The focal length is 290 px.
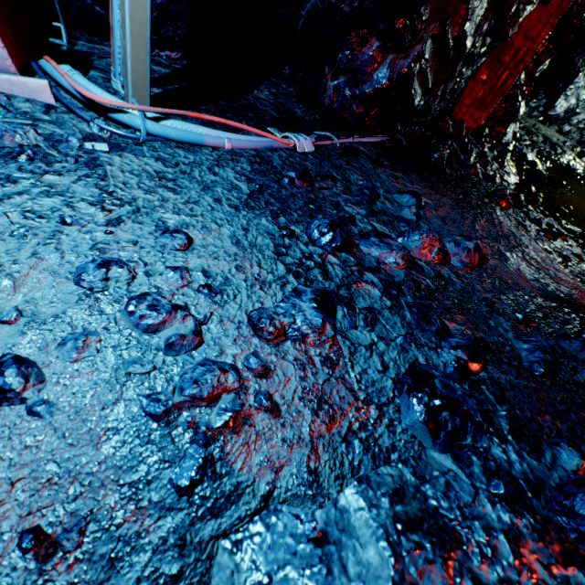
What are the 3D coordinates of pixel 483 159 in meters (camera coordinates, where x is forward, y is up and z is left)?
(4.29, 1.95, -2.80)

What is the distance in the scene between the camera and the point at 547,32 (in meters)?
3.93

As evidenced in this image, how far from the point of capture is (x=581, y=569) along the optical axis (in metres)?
0.82

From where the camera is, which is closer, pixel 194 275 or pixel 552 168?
pixel 194 275

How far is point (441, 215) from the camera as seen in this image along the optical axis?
8.19ft

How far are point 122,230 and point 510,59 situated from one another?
5757 mm

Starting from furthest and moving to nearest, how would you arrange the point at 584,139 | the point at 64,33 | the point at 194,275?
the point at 584,139 > the point at 64,33 > the point at 194,275

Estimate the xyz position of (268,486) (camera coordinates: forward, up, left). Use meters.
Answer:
(0.80, -0.53, 0.07)

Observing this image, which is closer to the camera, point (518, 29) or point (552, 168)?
point (518, 29)

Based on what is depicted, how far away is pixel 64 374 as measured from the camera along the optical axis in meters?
0.80

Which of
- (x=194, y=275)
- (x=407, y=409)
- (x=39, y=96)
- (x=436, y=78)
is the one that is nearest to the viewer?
(x=407, y=409)

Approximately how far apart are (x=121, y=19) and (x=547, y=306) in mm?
3129

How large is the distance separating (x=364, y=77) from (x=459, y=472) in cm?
345

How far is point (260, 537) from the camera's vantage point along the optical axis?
728 millimetres

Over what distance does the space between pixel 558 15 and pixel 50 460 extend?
21.3 feet

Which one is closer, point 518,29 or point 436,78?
point 436,78

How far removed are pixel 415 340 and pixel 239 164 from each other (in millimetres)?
1464

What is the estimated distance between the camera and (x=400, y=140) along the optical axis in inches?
142

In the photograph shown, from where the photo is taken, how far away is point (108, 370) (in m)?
0.84

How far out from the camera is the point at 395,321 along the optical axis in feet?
4.52

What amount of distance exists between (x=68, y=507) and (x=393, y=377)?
1042 mm

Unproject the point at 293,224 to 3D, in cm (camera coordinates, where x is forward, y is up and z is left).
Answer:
(164, 38, -1)

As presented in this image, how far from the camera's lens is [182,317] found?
1002mm
